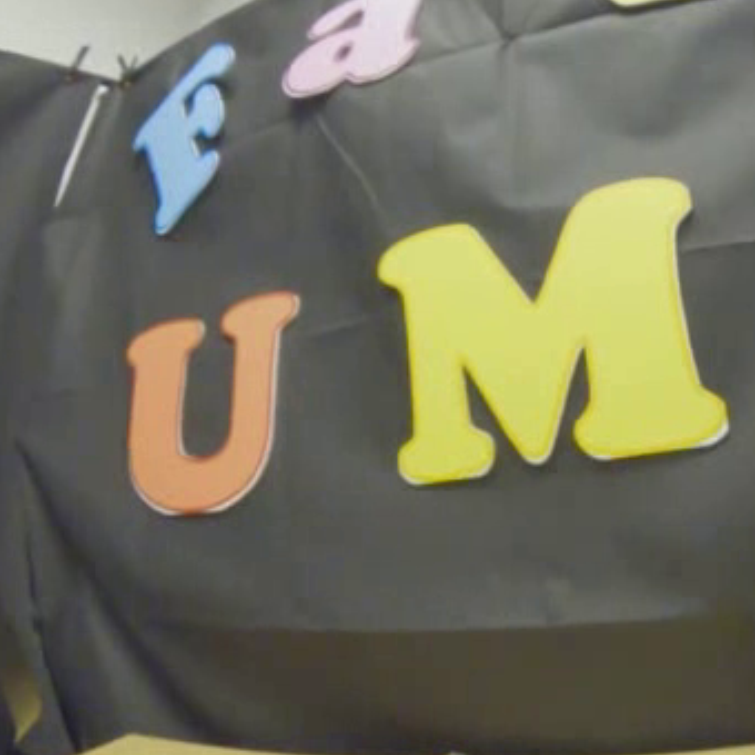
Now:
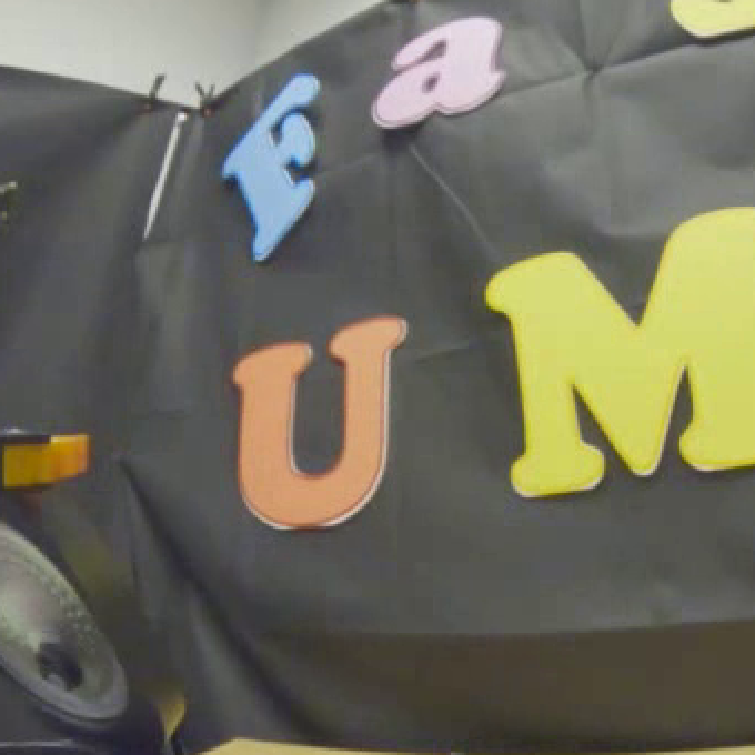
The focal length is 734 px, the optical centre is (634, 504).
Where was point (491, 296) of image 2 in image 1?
[384, 269]
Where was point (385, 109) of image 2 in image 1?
[295, 79]
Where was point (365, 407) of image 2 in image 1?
[254, 387]
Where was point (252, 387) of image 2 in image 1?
[144, 365]
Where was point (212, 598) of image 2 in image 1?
[103, 588]
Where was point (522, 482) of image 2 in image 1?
[410, 468]
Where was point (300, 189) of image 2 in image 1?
[206, 161]
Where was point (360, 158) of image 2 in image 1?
[267, 129]
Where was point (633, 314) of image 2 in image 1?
[530, 289]
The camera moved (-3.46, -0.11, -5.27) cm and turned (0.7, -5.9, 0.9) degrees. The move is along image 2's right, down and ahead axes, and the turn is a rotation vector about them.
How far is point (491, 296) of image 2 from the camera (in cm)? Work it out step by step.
Same point in image 1: (384, 269)
Lens distortion: too large to triangulate
Depth by eye ~ 85.6 cm
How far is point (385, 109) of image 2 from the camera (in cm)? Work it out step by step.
Same point in image 1: (295, 79)
Lens distortion: too large to triangulate
Depth by eye ~ 92.3 cm
